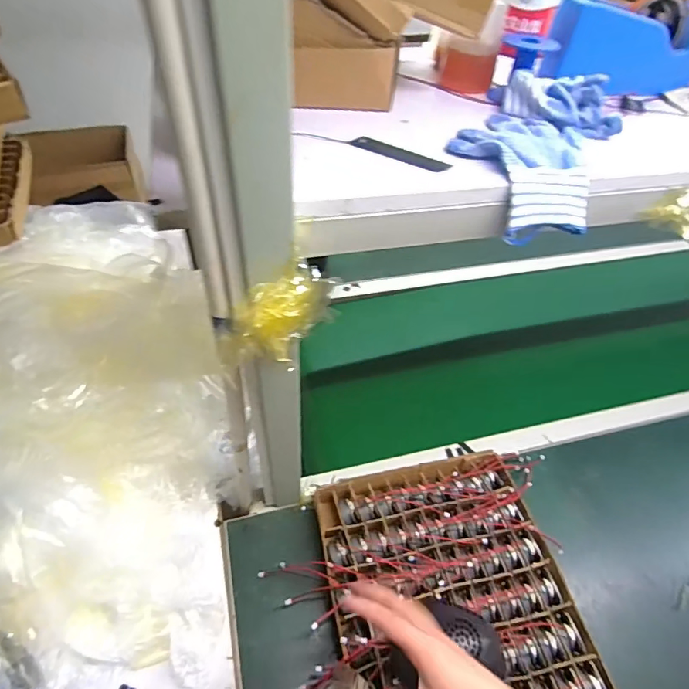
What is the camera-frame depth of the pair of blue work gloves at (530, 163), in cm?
46.8
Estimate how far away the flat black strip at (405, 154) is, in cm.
43.8
